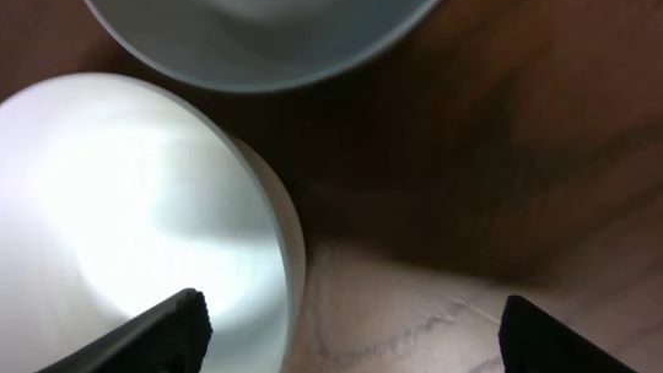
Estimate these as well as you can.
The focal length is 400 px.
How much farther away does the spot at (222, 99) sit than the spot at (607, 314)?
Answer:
Around 1.2 inches
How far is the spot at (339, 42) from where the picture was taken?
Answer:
Around 5.4 inches
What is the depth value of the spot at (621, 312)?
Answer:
Around 4.8 inches
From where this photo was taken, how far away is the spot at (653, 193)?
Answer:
Around 4.6 inches
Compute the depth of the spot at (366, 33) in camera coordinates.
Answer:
Around 5.2 inches
